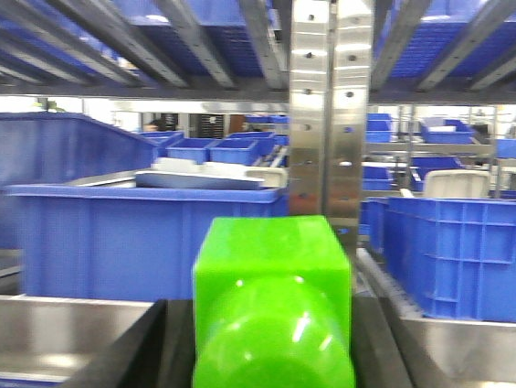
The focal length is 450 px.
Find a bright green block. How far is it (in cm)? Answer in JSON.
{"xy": [274, 310], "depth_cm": 8.1}
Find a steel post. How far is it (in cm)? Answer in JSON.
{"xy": [322, 119], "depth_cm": 63.4}
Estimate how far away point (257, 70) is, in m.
1.246
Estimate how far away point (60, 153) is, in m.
0.896
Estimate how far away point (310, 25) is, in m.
0.611
